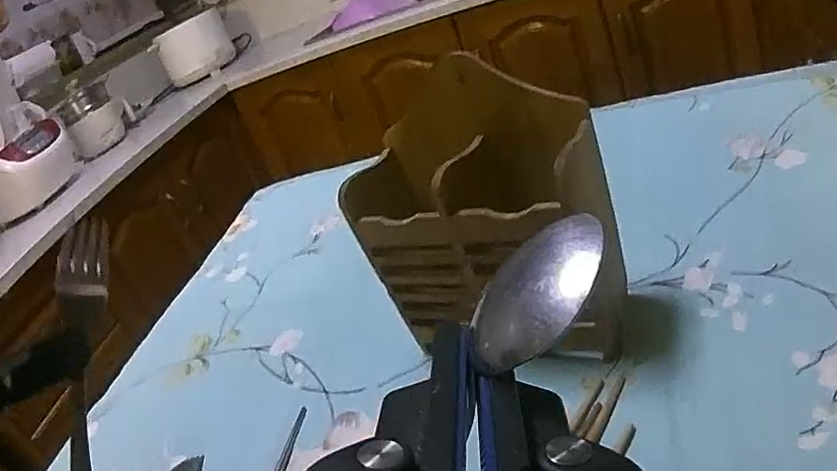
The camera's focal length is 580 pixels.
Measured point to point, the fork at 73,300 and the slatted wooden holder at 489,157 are 24.4 centimetres apart.
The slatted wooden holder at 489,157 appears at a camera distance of 35.2 centimetres.
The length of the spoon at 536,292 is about 3.7 centimetres.
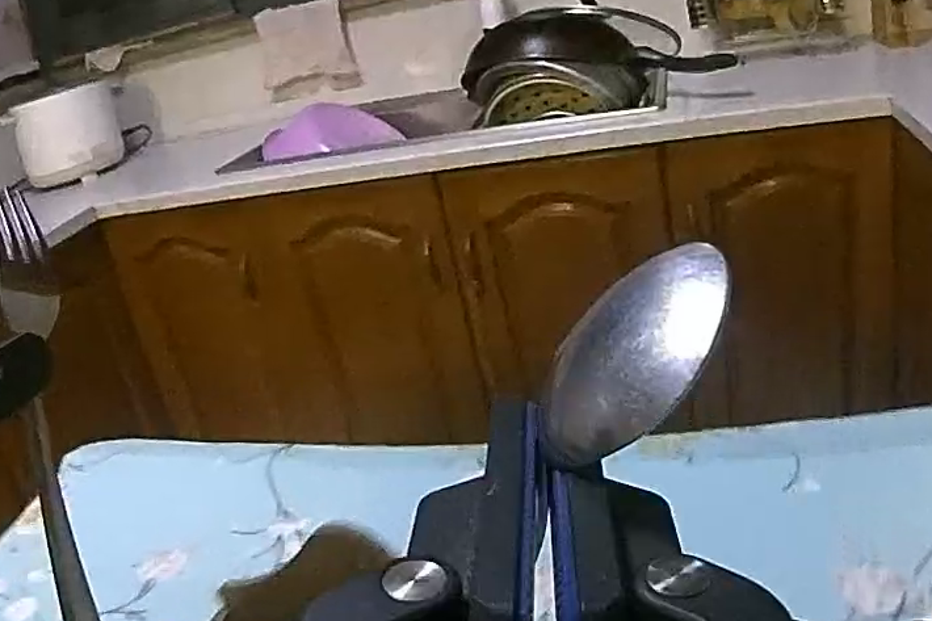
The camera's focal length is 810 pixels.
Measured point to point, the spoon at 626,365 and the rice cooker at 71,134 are 181.7 centimetres apart.
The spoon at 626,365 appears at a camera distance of 10.7 centimetres.
